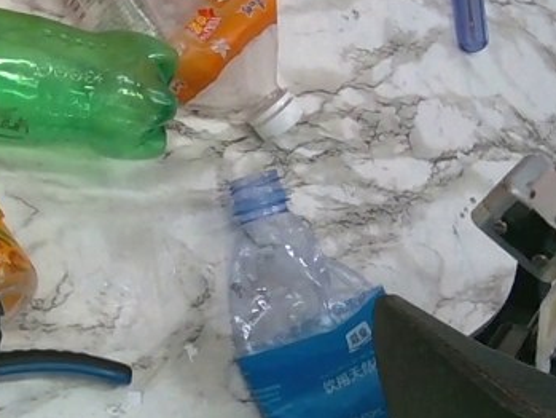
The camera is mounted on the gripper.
**Can you tell me whether the spot at (422, 15) or the spot at (521, 279) is closer to the camera?**
spot at (521, 279)

**Checking: how far is the spot at (332, 303) from the spot at (521, 279) in cm? Digits only.**
9.8

**What depth does the camera see the spot at (83, 270) at in cm? Digits only.**
30.7

**When you look at this photo, can you tell me which of the two, the spot at (72, 300) or the spot at (238, 72), is positioned farther away from the camera that took it?**
spot at (238, 72)

**Distance between the spot at (238, 72) and the spot at (330, 292) please
In cm, please. Digits only.**
15.0

